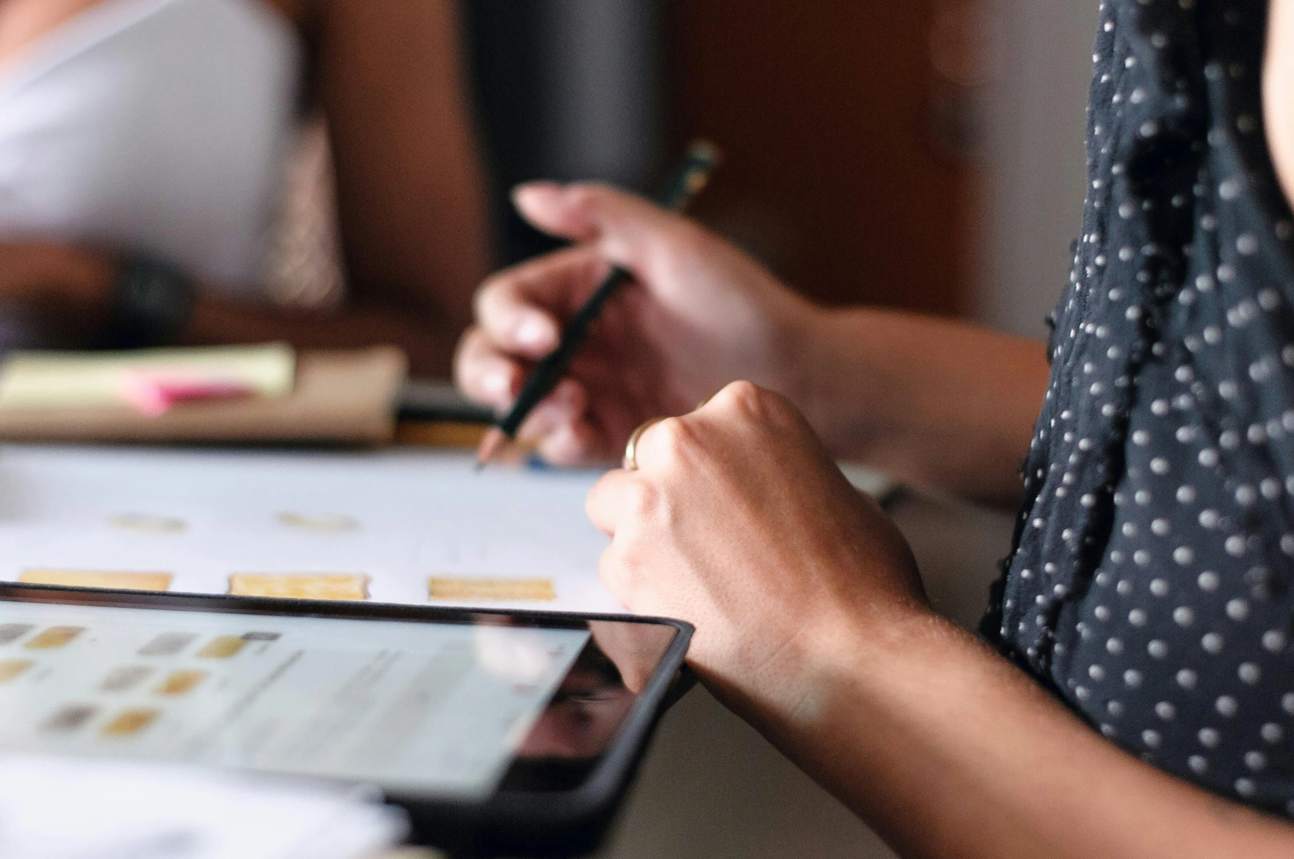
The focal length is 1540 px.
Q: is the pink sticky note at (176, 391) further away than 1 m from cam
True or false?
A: False
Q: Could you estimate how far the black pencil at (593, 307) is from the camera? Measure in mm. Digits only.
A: 660
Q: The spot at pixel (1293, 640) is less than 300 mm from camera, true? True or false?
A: False
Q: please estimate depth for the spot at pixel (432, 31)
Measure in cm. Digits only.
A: 98.7
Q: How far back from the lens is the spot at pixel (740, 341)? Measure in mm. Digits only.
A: 658
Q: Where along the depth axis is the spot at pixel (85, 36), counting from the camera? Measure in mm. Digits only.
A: 848
